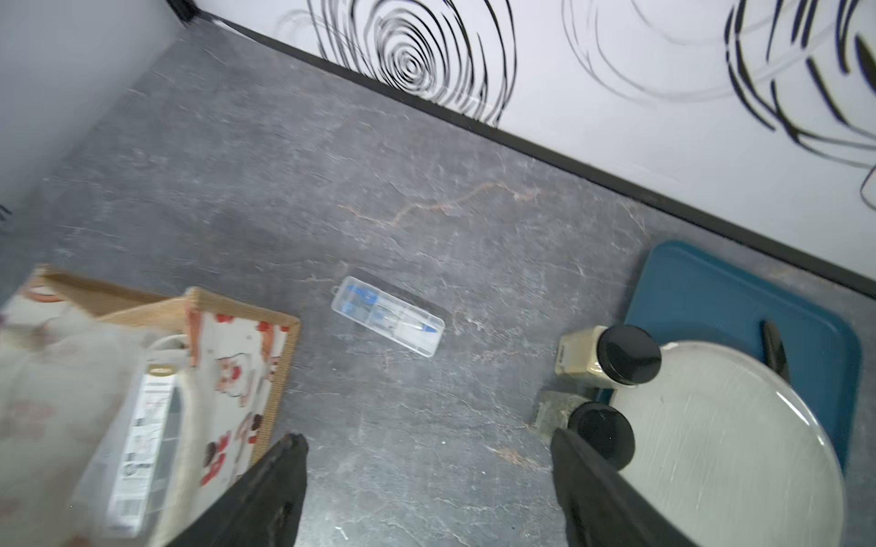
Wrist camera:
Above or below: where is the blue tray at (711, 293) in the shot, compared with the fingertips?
above
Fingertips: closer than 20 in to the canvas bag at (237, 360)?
yep
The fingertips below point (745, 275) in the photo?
yep
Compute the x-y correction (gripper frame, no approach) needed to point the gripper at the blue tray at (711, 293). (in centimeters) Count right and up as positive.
[31.4, -8.5]
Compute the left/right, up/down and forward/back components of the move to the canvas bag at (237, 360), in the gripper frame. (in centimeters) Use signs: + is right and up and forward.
[-16.0, -8.5, 13.2]
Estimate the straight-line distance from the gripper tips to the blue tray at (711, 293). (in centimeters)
40.3
